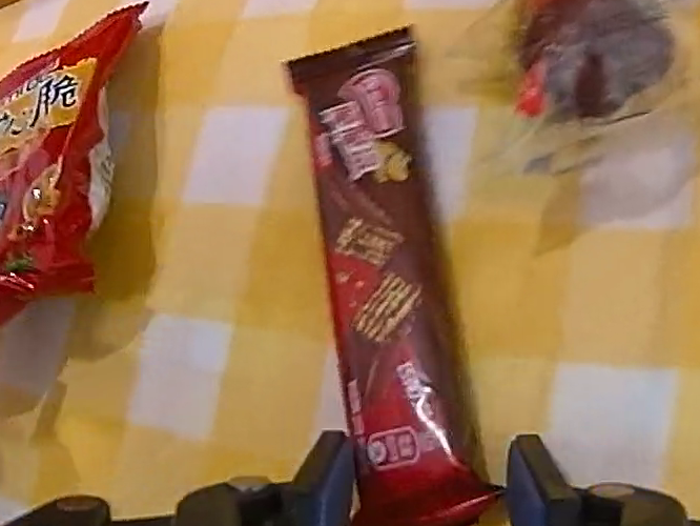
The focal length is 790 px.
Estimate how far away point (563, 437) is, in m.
0.17
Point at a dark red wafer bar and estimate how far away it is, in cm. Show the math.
Position in the image: (385, 272)
Edge pixels: (327, 297), (449, 279)
Span in pixels = √((449 - 327)² + (297 - 279)²) = 123 px
Physical span ≈ 2.8 cm
Distance = focal length × physical span / span in pixels = 790 × 2.8 / 123 = 18.0 cm
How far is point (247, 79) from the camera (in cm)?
22.6
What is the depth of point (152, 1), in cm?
25.2
